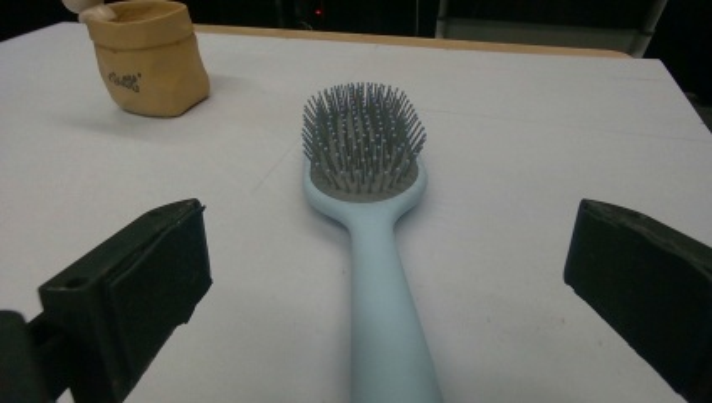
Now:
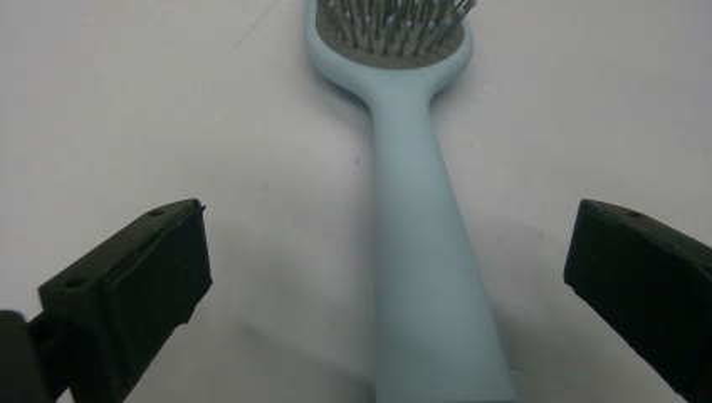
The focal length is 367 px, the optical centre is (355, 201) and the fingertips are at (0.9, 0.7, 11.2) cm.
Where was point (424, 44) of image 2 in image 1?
[386, 183]
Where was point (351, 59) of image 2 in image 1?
[334, 197]
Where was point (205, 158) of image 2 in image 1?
[227, 276]
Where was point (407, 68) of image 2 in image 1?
[375, 200]
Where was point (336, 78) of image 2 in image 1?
[325, 210]
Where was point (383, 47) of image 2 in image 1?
[357, 187]
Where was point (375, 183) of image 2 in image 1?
[354, 287]
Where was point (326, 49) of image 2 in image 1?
[317, 191]
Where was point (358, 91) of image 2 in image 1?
[341, 219]
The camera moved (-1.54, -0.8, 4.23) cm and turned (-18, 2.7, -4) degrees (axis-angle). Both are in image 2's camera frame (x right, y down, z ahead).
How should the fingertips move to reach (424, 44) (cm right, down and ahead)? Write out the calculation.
Same point in image 1: (386, 183)
Lens distortion: small
Corrected for the turn = (386, 183) rotated by (18, -2.7, 4) degrees = (375, 64)
Shift in x = 375 - 424 = -49 px
Pixels from centre = 375 - 355 = 20 px
Depth = (focal length * move right - pixels from centre * move ahead) / shift = (367 * (-1.54) - 20 * 4.23) / (-49) = (-565.18 - 84.6) / (-49) = -649.78 / (-49) = 13.3 cm
Right of the camera = (x - centre x) * depth / focal length = (424 - 355) * 13.3 / 367 = 2.5 cm
Down from the camera = (y - centre y) * depth / focal length = (44 - 201) * 13.3 / 367 = -5.7 cm
Offset = (right, down, depth) - fingertips = (2.5, -5.7, 13.3) - (0.9, 0.7, 11.2) = (1.6, -6.4, 2.1) cm
Would closing now pinch that exact spot? no
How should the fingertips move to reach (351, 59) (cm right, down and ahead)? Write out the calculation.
Same point in image 1: (334, 197)
Lens distortion: small
Corrected for the turn = (334, 197) rotated by (18, -2.7, 4) degrees = (319, 75)
Shift in x = 319 - 351 = -32 px
Pixels from centre = 319 - 355 = -36 px
Depth = (focal length * move right - pixels from centre * move ahead) / shift = (367 * (-1.54) - (-36) * 4.23) / (-32) = (-565.18 - (-152.28)) / (-32) = -412.9 / (-32) = 12.9 cm
Right of the camera = (x - centre x) * depth / focal length = (351 - 355) * 12.9 / 367 = -0.1 cm
Down from the camera = (y - centre y) * depth / focal length = (59 - 201) * 12.9 / 367 = -5.0 cm
Offset = (right, down, depth) - fingertips = (-0.1, -5.0, 12.9) - (0.9, 0.7, 11.2) = (-1.0, -5.7, 1.7) cm
Would closing now pinch that exact spot? no
